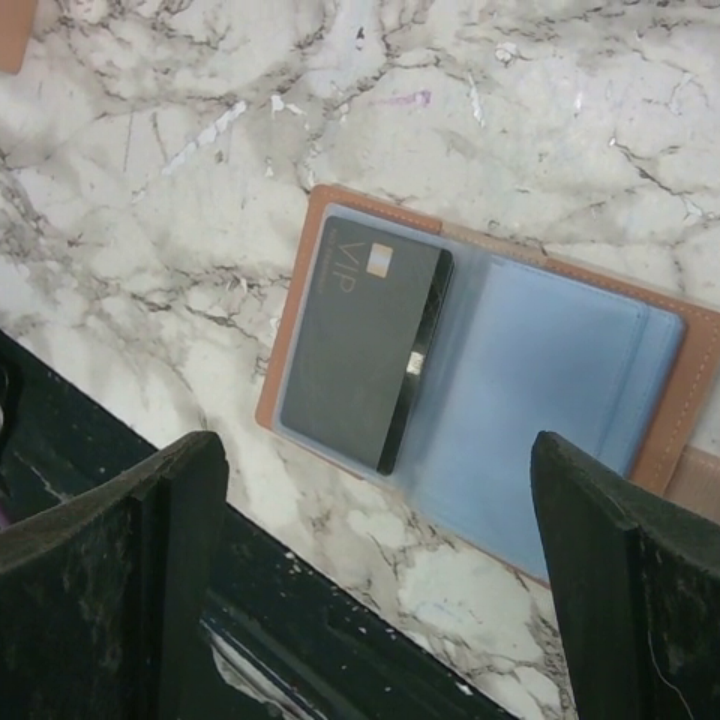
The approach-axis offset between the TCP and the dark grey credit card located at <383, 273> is 3.7 in.
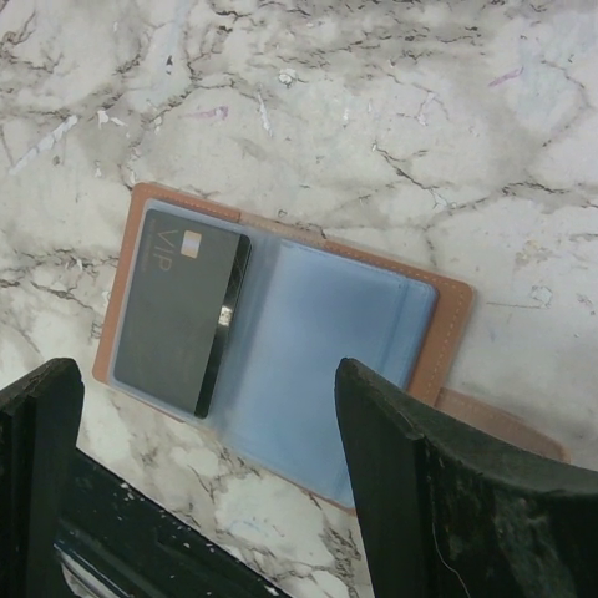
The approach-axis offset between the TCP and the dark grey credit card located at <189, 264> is 3.4 in.
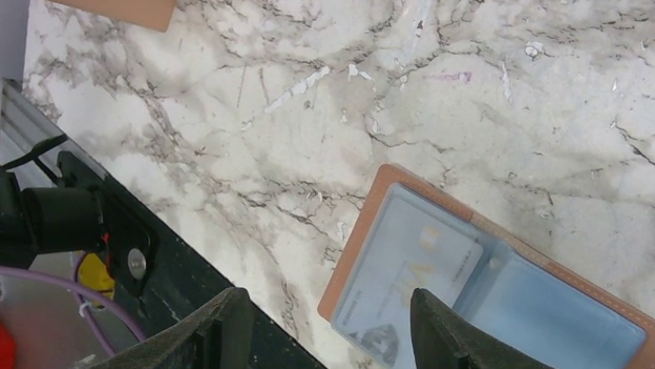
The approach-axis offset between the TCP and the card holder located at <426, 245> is 2.6 in.
